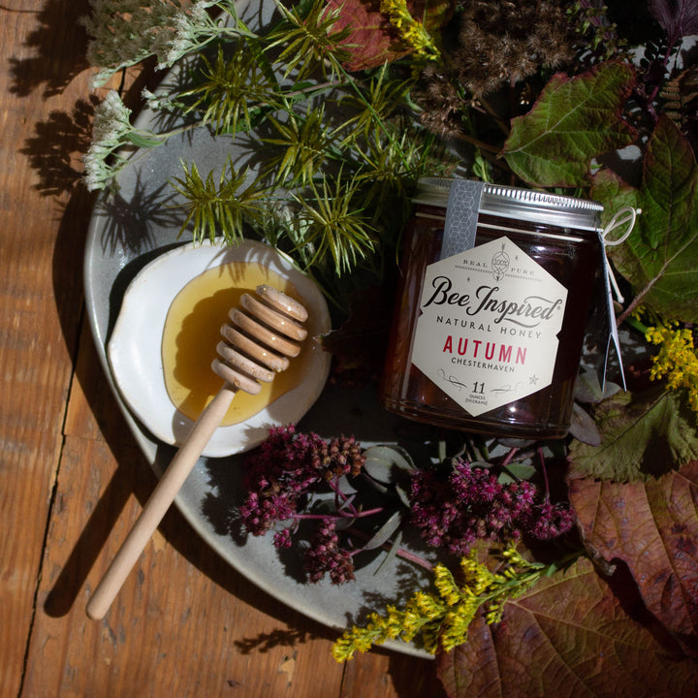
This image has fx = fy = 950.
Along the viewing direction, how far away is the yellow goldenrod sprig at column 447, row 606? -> 0.402 m
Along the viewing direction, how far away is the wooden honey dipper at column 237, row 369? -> 0.403 m
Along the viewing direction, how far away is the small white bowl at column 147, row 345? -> 0.425 m
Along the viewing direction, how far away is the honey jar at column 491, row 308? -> 0.367 m
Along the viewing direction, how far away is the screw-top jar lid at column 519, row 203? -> 0.362 m
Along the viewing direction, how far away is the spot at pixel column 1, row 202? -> 0.442 m
